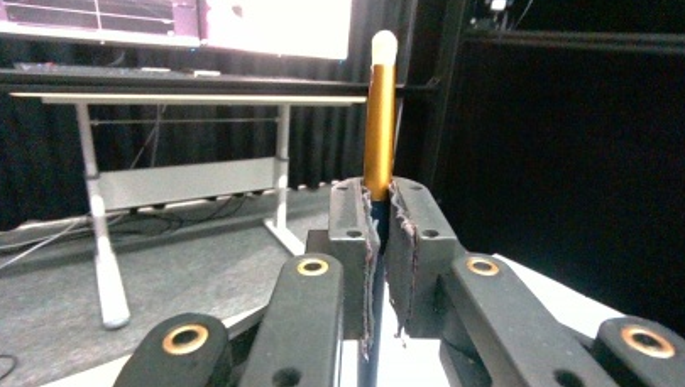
[INFO] range to point 542,213: 45.5 in
[INFO] range to point 166,49: 48.9 in
[INFO] range to point 269,193: 87.6 in
